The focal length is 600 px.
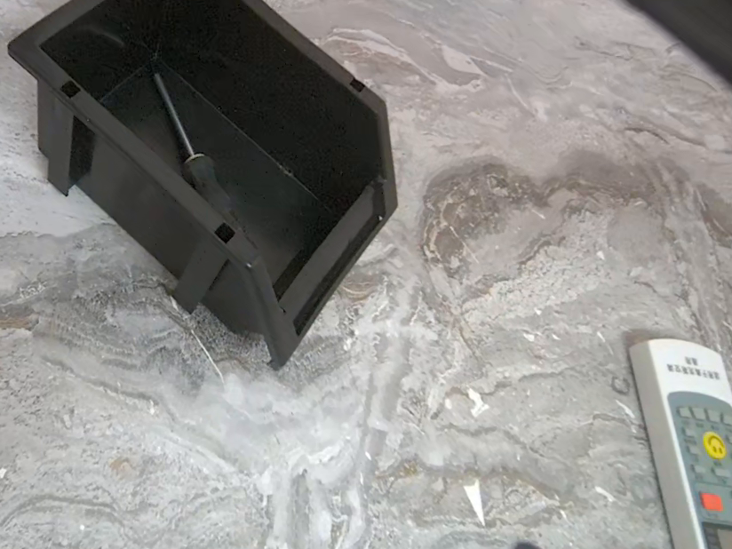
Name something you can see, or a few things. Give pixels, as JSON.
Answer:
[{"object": "screwdriver", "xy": [194, 162]}, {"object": "bin", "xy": [122, 174]}]

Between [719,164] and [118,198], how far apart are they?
49.0 cm

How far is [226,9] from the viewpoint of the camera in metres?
0.30

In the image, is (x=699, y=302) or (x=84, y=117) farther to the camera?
(x=699, y=302)

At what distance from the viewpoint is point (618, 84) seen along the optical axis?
556 mm

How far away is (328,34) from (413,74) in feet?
0.23

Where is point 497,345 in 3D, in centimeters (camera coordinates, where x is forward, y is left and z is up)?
(39.3, -7.1, -3.8)

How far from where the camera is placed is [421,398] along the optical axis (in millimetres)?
353

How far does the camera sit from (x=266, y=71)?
1.054 ft

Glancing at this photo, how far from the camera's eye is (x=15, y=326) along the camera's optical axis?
10.15 inches

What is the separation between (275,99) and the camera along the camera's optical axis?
13.10 inches

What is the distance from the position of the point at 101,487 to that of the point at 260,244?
14.7 cm

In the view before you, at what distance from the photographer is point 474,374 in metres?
0.38

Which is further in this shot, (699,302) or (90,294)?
(699,302)

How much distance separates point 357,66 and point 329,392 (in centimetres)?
22.2

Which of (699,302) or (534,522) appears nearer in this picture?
(534,522)

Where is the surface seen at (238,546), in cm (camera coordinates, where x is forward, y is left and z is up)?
(27.7, 6.1, -11.7)

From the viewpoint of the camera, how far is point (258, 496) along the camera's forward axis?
0.949ft
